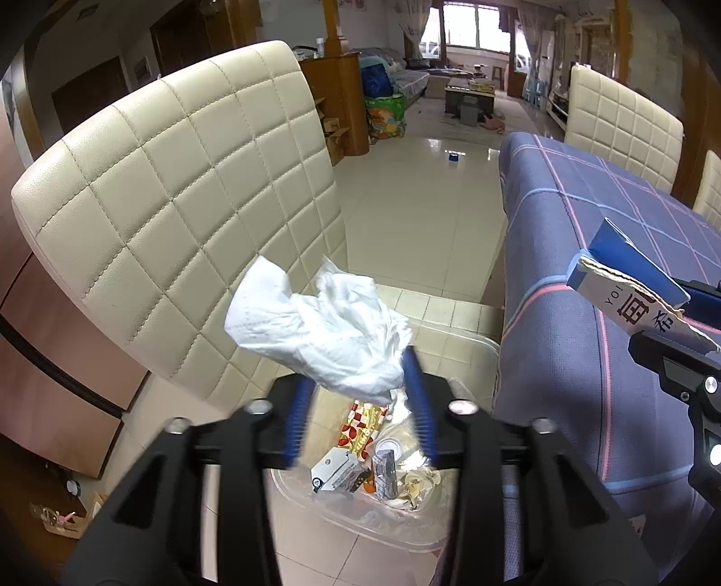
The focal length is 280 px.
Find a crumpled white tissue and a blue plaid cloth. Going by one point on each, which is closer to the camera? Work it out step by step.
Crumpled white tissue: at (325, 333), depth ≈ 9.6 cm
Blue plaid cloth: at (556, 345), depth ≈ 16.8 cm
Comparison: 9.6 < 16.8
Closer to the camera: crumpled white tissue
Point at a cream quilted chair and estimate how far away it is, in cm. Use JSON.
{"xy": [180, 216], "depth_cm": 22.4}
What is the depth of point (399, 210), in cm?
156.9
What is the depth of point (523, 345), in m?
0.207
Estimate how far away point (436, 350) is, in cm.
47.3
